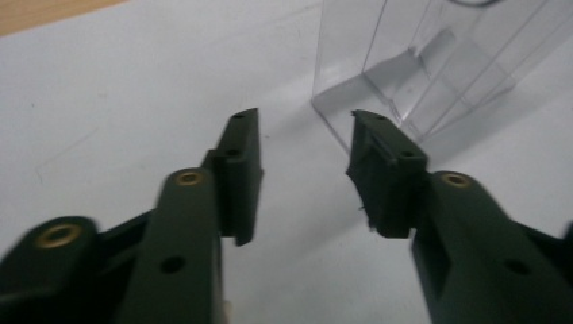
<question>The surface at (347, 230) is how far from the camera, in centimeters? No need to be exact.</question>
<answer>15 cm</answer>
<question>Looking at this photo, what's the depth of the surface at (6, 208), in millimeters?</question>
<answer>147 mm</answer>
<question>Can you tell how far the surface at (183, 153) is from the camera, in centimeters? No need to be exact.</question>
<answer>16 cm</answer>
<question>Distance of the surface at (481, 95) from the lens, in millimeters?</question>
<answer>184 mm</answer>
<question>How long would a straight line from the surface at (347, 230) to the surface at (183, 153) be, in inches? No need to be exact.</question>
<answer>4 in</answer>
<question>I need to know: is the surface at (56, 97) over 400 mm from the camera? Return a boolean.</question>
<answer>false</answer>
